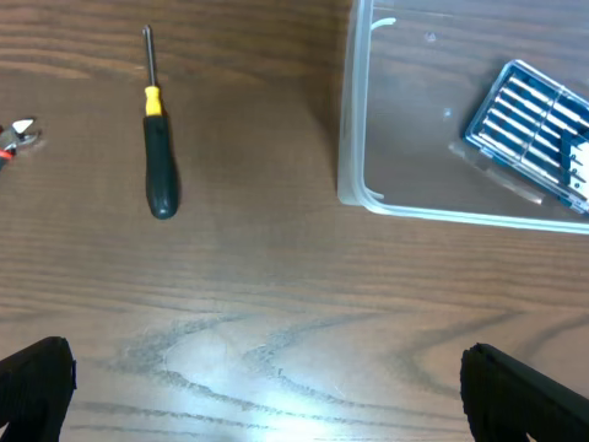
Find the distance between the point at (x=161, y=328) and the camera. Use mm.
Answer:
roughly 301 millimeters
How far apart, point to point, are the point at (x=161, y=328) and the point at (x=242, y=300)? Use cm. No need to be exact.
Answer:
roughly 7 centimeters
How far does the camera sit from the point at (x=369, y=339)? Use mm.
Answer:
roughly 319 millimeters
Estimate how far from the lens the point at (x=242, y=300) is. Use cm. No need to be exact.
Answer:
roughly 31 centimeters
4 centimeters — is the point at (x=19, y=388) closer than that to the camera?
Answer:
no
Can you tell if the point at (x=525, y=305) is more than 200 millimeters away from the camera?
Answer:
yes
